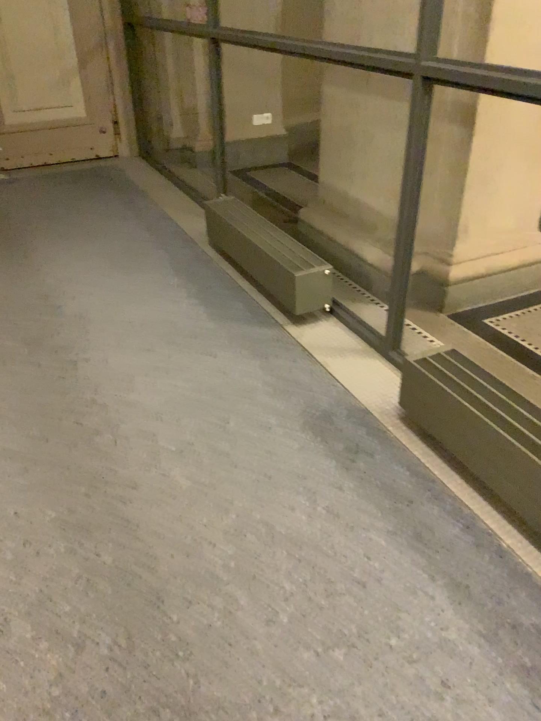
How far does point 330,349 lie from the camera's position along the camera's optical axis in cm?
266

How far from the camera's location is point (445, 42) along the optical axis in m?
2.49

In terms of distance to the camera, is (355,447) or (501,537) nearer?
(501,537)

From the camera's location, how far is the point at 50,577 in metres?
1.65

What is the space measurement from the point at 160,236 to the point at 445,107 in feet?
6.50

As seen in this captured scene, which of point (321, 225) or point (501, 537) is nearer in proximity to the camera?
point (501, 537)

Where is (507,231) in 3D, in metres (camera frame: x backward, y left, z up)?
(-3.08, -1.23, 0.63)

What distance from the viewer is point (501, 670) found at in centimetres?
141

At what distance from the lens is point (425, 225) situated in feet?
9.66

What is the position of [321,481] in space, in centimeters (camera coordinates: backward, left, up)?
(-196, -17, -42)

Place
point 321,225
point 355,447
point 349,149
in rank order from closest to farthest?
point 355,447 → point 349,149 → point 321,225

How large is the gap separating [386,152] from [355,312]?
0.78 m

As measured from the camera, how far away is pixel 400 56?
2.11m

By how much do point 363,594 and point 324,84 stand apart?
259cm

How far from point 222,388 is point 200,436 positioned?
306 millimetres

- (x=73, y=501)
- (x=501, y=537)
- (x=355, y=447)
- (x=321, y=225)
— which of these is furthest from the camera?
(x=321, y=225)

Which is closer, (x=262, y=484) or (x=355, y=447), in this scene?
(x=262, y=484)

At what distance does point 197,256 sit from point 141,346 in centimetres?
108

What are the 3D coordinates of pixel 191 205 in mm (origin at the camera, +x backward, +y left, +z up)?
(-4293, 559, 1059)

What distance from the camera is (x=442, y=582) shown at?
1614mm

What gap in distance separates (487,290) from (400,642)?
6.79 feet

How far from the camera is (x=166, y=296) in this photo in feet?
10.3

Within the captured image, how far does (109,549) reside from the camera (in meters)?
1.73
